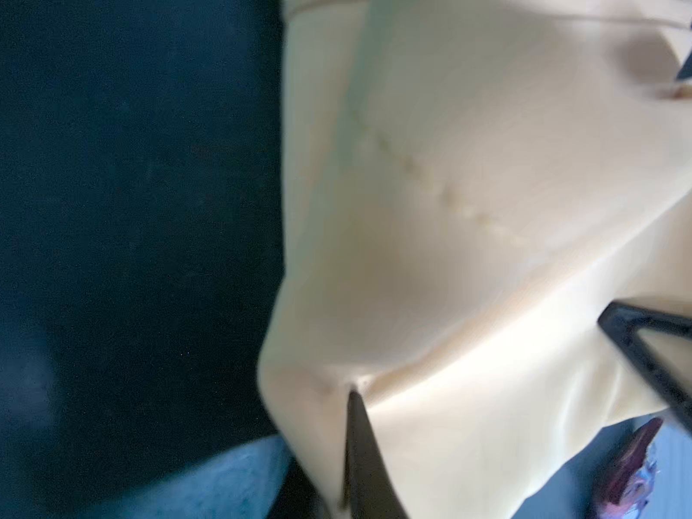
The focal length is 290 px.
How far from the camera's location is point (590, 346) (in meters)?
0.161

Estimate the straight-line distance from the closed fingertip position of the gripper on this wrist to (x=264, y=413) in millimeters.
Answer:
21

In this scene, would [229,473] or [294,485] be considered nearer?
[294,485]

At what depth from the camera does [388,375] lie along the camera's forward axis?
0.099m

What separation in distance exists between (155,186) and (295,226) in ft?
0.109

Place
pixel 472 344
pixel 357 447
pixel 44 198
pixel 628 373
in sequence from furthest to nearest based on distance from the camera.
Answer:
1. pixel 628 373
2. pixel 472 344
3. pixel 357 447
4. pixel 44 198

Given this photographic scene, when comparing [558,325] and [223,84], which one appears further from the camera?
[558,325]

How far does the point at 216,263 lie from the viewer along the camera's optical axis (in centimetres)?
7.1

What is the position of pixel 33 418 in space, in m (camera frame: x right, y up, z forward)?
(-0.067, -0.032, 0.060)

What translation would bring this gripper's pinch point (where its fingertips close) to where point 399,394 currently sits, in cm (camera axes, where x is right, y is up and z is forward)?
(2.4, 0.4, 1.0)

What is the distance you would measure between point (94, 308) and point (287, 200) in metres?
0.048

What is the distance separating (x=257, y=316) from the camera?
8.0 centimetres

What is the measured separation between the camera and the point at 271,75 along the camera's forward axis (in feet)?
0.216

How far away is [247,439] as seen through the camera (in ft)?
0.292

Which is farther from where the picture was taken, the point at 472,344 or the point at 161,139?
the point at 472,344

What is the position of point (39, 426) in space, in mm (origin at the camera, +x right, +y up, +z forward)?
(-67, -34, 61)

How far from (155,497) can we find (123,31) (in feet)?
0.345

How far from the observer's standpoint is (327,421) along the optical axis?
80 mm

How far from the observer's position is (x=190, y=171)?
6.3 centimetres

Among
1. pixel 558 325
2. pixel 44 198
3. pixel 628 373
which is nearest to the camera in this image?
pixel 44 198

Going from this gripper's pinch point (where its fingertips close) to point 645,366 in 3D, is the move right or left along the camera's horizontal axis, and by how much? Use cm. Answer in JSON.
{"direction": "right", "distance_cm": 15.5}

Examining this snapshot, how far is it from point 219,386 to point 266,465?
0.035m

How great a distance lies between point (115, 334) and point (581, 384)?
0.213 m

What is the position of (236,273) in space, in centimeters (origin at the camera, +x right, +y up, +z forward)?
(-2.8, -0.3, 7.4)

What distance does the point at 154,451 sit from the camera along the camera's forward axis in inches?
2.96

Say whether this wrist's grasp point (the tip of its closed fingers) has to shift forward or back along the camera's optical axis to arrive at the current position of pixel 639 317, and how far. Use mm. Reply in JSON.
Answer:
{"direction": "forward", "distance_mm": 57}
